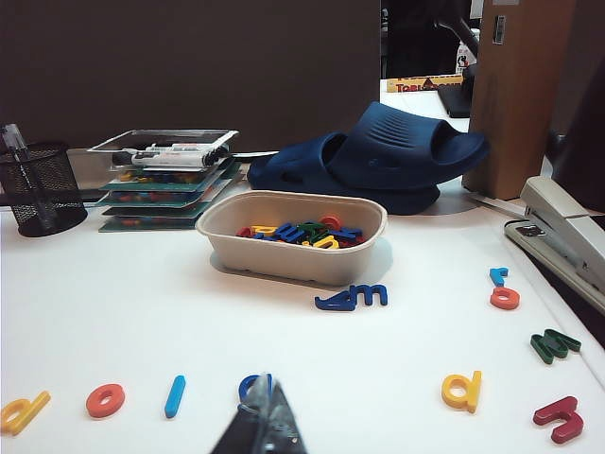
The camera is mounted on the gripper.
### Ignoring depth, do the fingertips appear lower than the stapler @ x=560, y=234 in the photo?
yes

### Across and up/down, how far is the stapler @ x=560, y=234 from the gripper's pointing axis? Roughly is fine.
right 9in, down 5in

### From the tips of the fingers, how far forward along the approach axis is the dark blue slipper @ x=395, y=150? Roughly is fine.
16in

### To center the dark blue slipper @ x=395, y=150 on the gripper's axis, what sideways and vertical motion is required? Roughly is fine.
right 4in, down 4in

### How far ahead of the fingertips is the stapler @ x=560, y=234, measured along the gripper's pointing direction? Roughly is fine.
11in

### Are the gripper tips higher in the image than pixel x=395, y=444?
yes

